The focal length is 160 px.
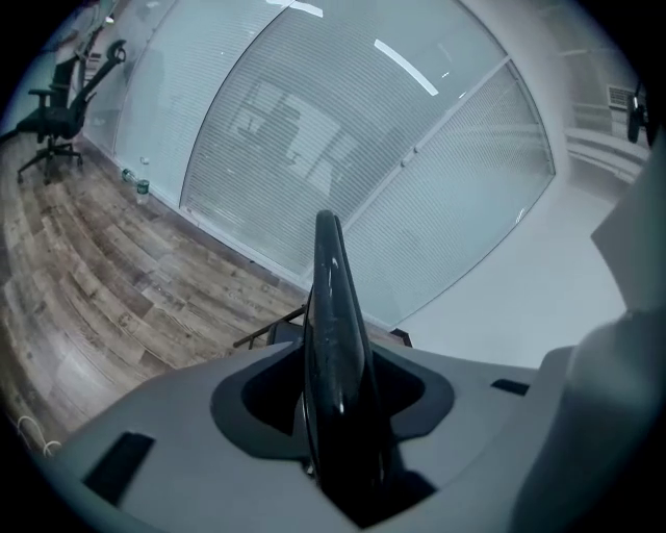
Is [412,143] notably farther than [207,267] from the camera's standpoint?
No

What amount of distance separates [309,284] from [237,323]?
625 millimetres

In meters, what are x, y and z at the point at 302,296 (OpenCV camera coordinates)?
(-0.252, 0.240, 1.234)

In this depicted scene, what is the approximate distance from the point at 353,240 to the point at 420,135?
76.6 cm

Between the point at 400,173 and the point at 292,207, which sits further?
the point at 292,207

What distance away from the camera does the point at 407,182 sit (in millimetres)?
823

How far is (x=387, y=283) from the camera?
49.83 inches

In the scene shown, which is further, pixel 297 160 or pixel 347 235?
pixel 347 235

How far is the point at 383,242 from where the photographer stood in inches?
41.44

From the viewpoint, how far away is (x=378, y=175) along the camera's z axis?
0.817 metres

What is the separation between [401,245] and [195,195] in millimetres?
1523

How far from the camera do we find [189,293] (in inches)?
26.63

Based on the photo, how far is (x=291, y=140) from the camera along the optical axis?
2.322 feet

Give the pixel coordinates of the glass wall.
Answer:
(312, 156)

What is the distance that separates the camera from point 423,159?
2.422ft

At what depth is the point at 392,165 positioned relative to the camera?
778mm

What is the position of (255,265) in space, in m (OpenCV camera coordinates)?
(-0.596, -0.002, 1.126)

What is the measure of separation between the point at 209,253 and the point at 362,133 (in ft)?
3.939
